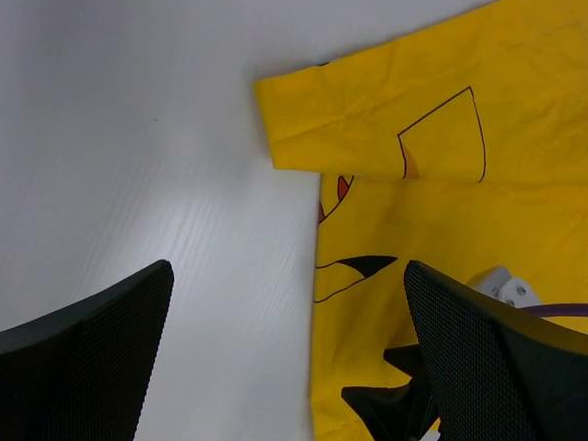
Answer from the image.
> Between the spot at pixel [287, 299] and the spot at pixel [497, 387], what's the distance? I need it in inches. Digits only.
10.9
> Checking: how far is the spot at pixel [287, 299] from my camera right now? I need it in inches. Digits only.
13.9
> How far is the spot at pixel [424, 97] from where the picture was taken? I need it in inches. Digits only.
13.1
